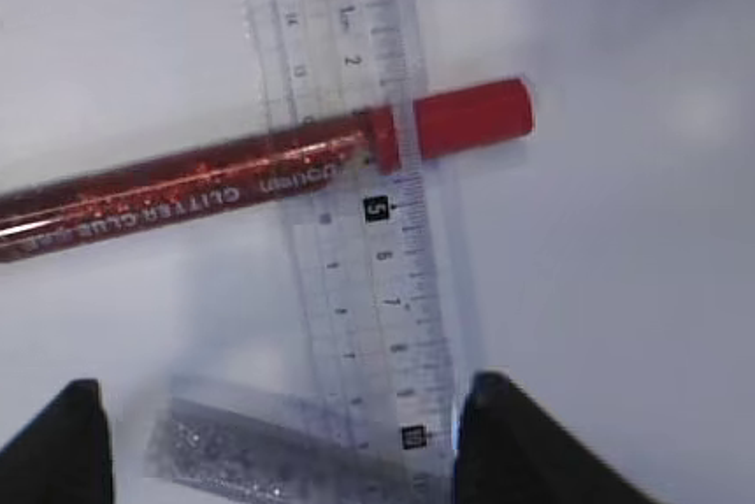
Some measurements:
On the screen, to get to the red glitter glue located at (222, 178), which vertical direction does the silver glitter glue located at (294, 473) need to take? up
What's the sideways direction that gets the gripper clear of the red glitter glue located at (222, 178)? right
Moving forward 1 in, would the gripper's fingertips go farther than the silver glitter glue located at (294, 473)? no
